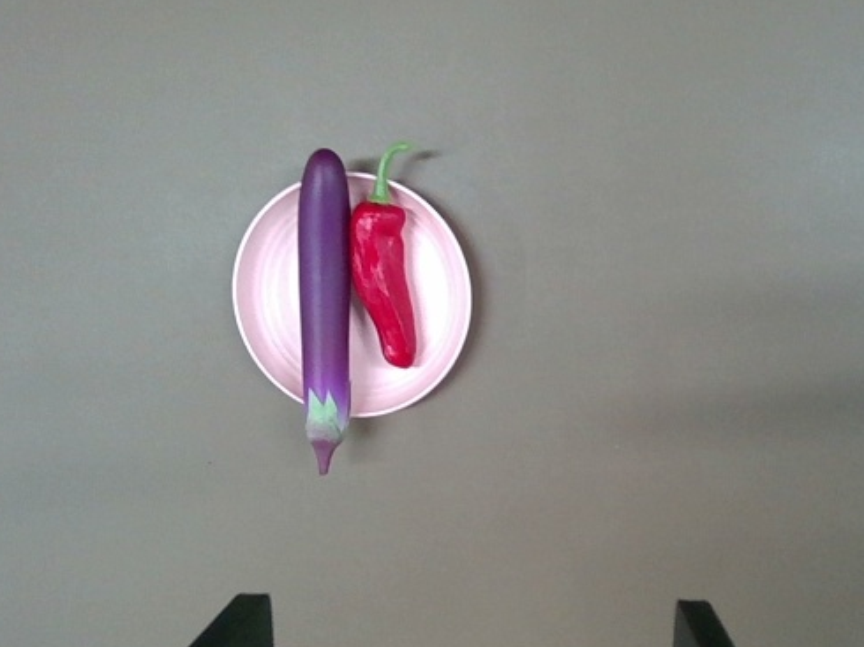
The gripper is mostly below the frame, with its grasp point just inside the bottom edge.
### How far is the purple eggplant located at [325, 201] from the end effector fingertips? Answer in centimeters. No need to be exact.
42

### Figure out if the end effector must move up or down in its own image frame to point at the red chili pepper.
up

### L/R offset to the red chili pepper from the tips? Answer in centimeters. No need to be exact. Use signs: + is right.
-10

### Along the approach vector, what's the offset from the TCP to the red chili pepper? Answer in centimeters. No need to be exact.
37

